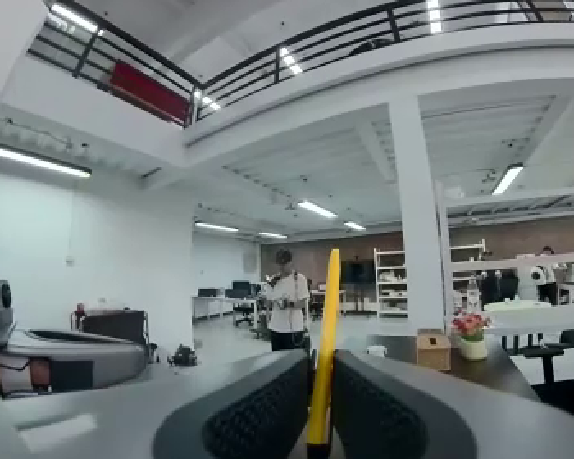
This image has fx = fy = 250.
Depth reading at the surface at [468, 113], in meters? 1.79 m
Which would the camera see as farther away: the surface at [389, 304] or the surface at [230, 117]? The surface at [389, 304]
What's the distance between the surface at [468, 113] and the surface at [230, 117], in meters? 2.23 m
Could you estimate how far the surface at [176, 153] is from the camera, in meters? 2.60 m
